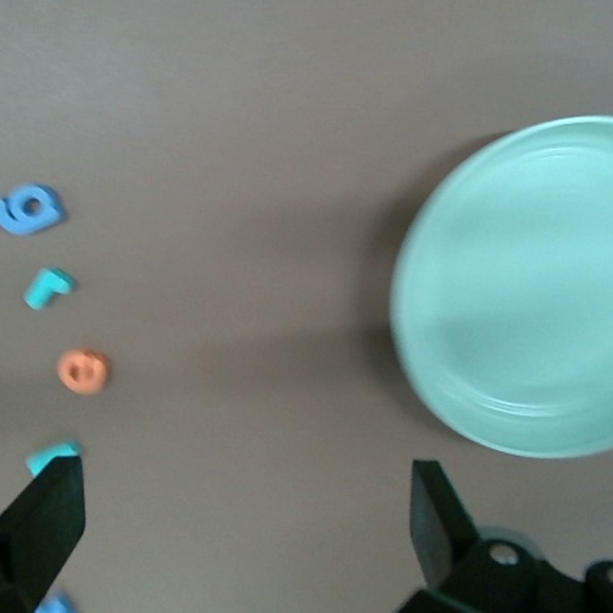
the green plate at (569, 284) vert. offset from the gripper's centerline, wrist cam (cm; use signs: + is down)	-3.1
TCP to the green plate along tool axis (cm)	16.9
lateral correction for the green plate (cm; positive means right)	17.9
